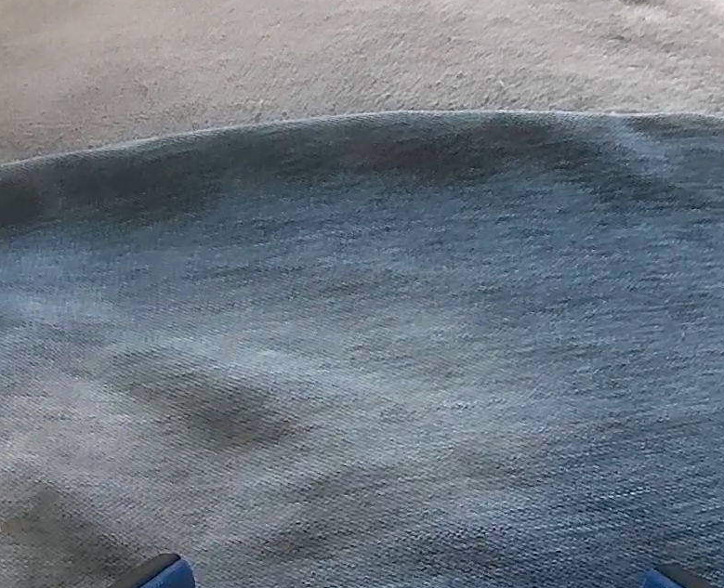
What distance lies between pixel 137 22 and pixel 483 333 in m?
0.217

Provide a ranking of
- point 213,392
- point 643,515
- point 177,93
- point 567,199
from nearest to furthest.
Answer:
point 643,515
point 213,392
point 567,199
point 177,93

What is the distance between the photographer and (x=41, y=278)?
188mm

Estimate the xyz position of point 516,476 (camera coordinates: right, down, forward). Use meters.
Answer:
(0.035, 0.041, 0.151)

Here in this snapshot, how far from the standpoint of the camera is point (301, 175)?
0.202m

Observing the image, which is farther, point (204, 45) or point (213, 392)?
point (204, 45)

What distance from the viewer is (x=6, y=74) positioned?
27.3 cm

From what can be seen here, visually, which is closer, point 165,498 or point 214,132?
point 165,498

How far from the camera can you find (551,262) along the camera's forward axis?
0.605 ft

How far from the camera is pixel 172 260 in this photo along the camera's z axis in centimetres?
19.1

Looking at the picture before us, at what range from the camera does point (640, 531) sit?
141 millimetres

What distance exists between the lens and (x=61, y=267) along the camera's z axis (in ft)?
0.627

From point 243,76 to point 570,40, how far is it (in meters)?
0.125

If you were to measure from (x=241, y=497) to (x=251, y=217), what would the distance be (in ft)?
0.266

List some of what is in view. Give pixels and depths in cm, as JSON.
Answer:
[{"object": "jeans", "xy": [415, 372], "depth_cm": 16.8}]

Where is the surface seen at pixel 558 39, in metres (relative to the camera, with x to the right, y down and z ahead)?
(0.074, -0.103, 0.256)

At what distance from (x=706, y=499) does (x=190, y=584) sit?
118 millimetres

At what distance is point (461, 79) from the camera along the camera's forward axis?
0.787ft
